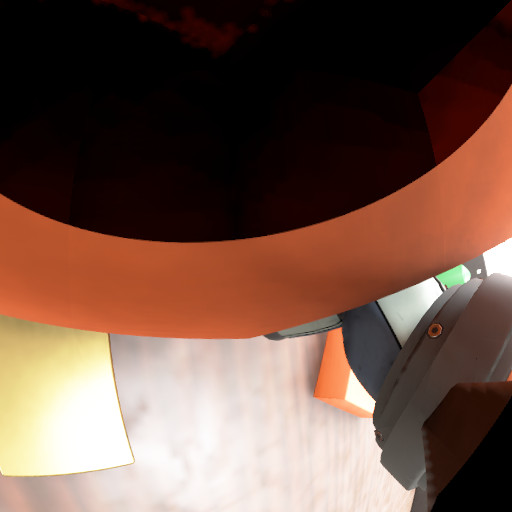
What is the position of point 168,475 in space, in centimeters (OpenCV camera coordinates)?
(-5.0, 12.5, 8.9)

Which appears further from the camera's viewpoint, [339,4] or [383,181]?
[339,4]

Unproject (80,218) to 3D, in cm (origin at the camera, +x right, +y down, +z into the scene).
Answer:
(-5.7, -1.2, 6.3)

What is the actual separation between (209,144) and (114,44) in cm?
12.0

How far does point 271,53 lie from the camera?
13.6 centimetres

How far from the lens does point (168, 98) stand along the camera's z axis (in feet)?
0.40

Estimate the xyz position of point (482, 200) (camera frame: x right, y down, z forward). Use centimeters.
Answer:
(2.5, -0.6, 1.8)

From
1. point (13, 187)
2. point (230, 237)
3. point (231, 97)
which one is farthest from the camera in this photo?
point (231, 97)

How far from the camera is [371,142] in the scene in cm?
6.9

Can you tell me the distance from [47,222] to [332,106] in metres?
0.10

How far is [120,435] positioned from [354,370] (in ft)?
0.29

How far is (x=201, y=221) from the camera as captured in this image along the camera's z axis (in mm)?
101

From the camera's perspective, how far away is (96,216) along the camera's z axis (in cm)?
6.8

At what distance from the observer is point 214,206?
0.363 ft

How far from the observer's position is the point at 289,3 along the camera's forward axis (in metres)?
0.14

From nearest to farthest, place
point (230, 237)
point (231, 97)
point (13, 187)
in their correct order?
point (13, 187) < point (230, 237) < point (231, 97)

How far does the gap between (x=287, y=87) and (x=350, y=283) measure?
4.85 inches

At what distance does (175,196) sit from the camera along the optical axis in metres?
0.10

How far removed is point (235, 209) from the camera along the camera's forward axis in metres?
0.12

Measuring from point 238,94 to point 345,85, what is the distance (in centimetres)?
10.3

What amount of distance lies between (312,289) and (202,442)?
137 mm

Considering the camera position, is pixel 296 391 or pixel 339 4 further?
pixel 296 391

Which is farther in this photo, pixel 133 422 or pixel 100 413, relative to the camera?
pixel 133 422
